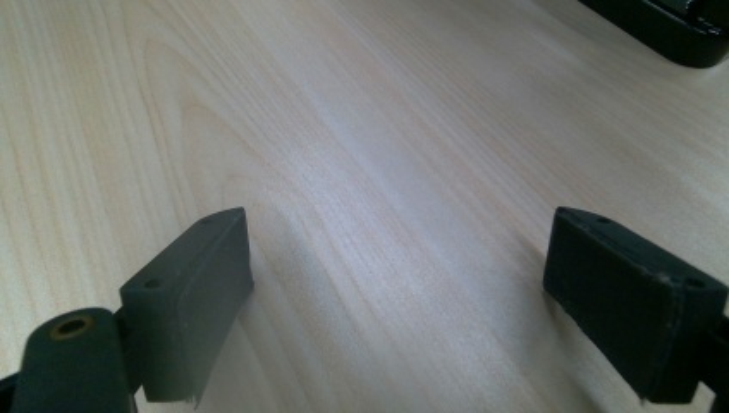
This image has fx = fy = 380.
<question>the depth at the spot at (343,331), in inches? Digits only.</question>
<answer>3.8</answer>
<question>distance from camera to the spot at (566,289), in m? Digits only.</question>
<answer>0.082</answer>
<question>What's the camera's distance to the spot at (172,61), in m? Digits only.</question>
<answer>0.147</answer>
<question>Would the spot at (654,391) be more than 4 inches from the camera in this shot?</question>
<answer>No</answer>
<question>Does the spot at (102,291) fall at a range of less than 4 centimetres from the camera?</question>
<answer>No</answer>
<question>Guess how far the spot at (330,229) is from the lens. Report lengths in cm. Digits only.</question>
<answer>11.0</answer>
